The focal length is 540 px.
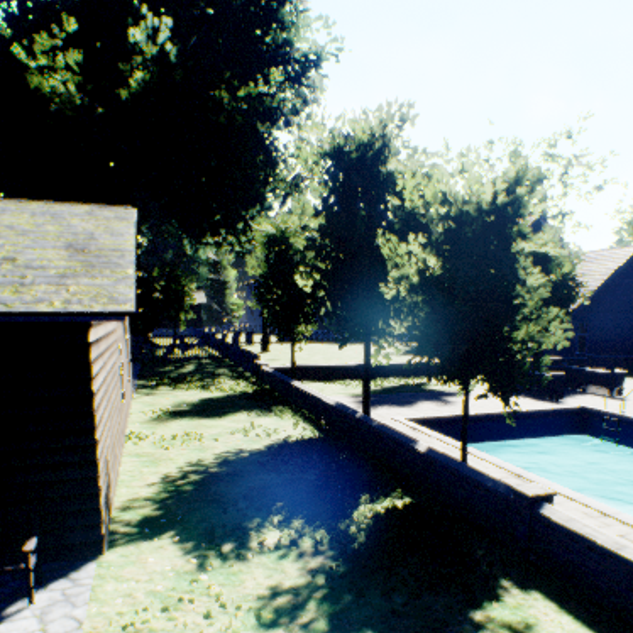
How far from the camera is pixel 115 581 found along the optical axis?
678 cm

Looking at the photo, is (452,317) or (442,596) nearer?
(442,596)

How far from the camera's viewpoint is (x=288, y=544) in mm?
7832

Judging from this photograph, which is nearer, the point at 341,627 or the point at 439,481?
the point at 341,627

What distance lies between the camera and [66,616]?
19.5ft

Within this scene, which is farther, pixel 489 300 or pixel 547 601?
pixel 489 300

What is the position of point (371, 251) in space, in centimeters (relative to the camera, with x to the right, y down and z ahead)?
(156, -168, 1527)

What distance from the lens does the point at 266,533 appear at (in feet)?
27.0

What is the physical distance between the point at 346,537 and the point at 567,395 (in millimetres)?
17792

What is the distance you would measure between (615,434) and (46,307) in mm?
18372

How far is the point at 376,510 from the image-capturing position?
902 centimetres

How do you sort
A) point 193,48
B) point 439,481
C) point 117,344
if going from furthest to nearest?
point 193,48 > point 117,344 > point 439,481

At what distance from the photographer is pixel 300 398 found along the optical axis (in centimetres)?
1939

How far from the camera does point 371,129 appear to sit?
632 inches

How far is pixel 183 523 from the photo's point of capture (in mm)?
8707

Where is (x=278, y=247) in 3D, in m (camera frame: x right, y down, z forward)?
(-1.57, -2.78, 24.38)

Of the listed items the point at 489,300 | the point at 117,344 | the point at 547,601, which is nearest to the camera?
the point at 547,601

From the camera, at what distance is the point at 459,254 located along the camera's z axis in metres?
10.1

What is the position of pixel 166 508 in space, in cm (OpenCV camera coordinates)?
(-266, 346, 943)

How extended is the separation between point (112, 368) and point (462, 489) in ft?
24.4

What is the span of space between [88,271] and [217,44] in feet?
156

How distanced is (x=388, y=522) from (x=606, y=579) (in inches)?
138

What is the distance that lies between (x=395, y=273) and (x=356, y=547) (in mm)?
4925
